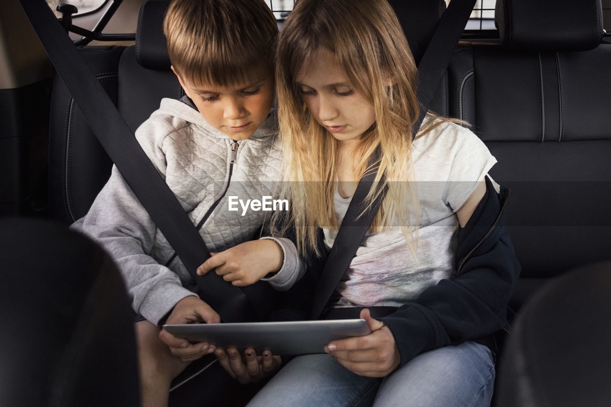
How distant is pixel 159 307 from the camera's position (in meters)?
0.85

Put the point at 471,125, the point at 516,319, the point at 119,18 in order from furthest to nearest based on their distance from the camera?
the point at 119,18 > the point at 471,125 > the point at 516,319

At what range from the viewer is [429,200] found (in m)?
0.92

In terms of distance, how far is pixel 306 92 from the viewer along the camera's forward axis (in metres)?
0.86

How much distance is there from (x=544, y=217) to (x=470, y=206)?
0.46 metres

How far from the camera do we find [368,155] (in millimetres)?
932

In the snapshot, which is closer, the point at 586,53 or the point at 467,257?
the point at 467,257

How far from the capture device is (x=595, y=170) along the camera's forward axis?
126cm

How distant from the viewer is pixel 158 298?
0.86m

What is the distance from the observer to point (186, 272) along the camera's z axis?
1019mm

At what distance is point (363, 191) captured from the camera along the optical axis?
93 cm

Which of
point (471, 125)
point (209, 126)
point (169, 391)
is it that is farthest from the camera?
point (471, 125)

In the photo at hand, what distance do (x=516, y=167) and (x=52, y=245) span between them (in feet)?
3.54

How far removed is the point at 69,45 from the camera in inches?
40.0

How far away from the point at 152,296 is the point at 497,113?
0.87 metres

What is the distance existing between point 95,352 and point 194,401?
0.47 metres

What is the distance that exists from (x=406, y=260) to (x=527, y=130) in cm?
54

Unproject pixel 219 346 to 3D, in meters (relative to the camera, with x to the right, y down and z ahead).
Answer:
(-0.13, 0.22, 0.82)

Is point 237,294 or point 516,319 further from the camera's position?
point 237,294

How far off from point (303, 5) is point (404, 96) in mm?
217

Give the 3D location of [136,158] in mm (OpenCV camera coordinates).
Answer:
(-305, -81, 969)

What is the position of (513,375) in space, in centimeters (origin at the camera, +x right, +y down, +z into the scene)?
(15, 12, 39)

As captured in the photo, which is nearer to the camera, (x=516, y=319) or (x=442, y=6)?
(x=516, y=319)
